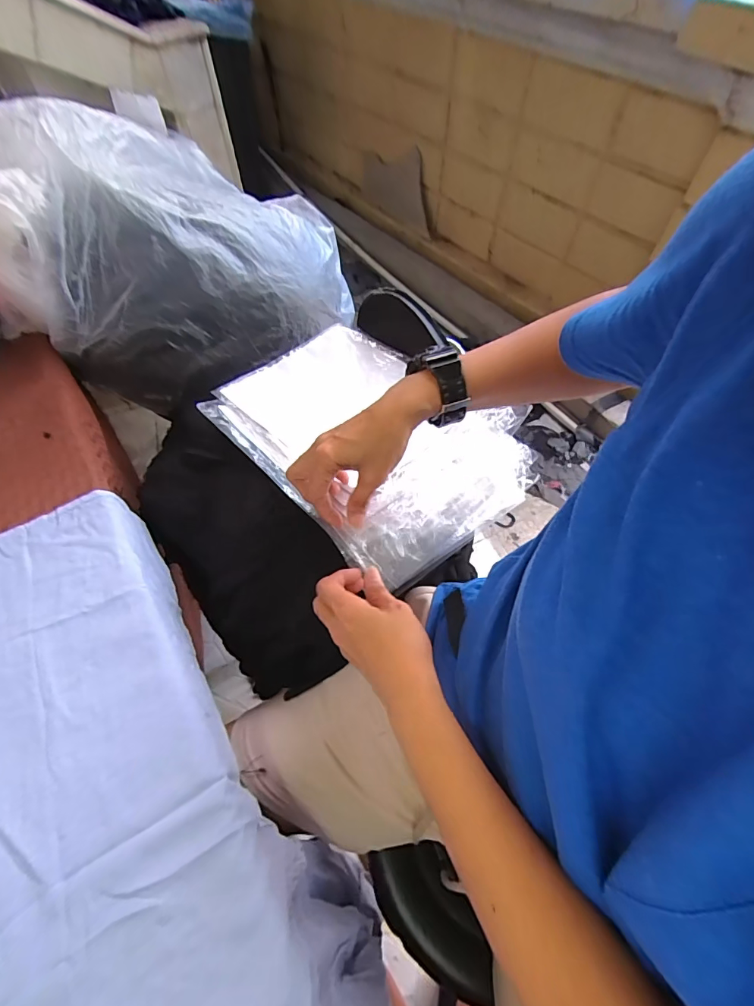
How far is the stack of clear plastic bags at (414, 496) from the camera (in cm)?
51.9
